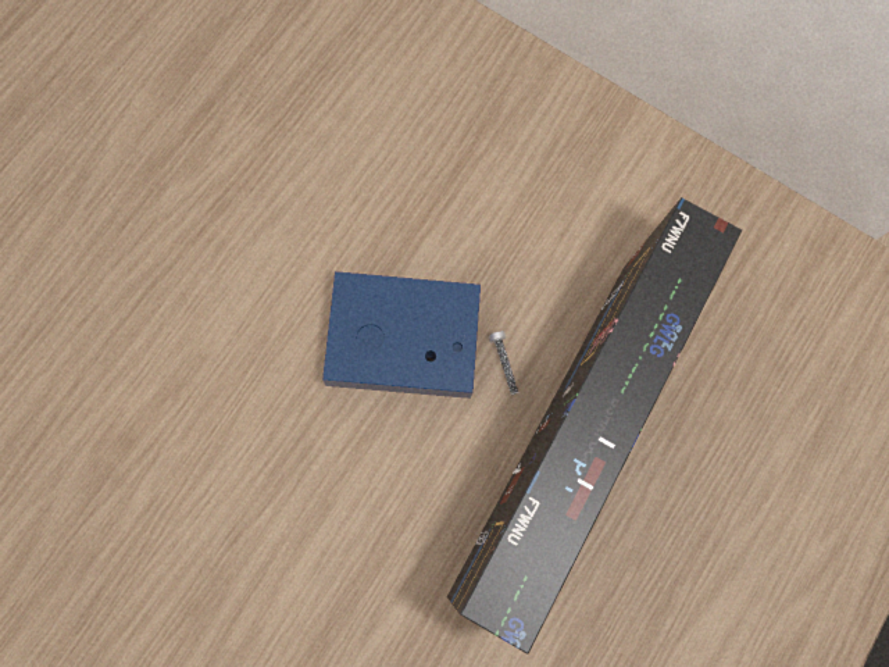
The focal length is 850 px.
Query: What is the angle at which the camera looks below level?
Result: Roughly 76°
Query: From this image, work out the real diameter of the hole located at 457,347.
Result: Roughly 7 millimeters
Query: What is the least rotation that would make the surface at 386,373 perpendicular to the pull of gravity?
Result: Roughly 0°
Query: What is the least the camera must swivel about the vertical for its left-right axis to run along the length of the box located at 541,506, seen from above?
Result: Roughly 61°
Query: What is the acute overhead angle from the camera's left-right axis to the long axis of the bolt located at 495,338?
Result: Roughly 74°
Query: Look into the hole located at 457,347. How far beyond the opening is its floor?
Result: Roughly 5 millimeters
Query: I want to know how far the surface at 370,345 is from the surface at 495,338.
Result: Roughly 82 millimeters
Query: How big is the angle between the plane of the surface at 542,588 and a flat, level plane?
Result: Roughly 0°
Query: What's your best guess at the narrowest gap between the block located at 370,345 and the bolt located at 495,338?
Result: Roughly 9 millimeters
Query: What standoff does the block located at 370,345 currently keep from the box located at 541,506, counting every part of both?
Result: Roughly 47 millimeters
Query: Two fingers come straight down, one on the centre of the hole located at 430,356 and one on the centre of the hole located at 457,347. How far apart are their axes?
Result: Roughly 18 millimeters
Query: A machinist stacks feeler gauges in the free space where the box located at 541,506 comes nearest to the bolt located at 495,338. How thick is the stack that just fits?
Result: Roughly 21 millimeters
